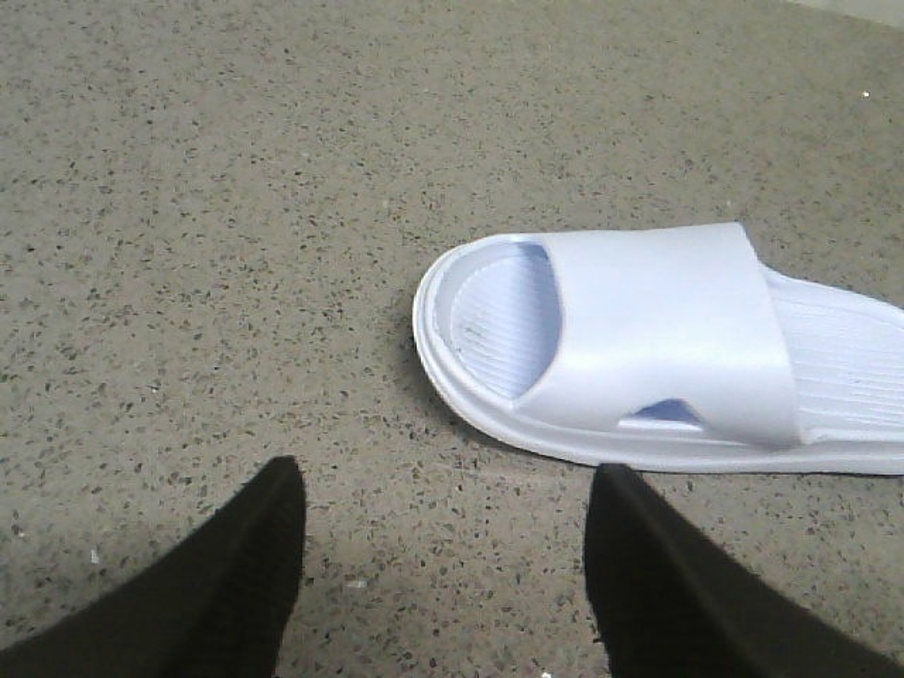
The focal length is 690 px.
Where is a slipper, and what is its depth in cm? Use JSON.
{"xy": [641, 349], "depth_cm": 23.7}
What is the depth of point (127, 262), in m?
0.26
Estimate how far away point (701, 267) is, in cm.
25.6
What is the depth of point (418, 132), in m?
0.34
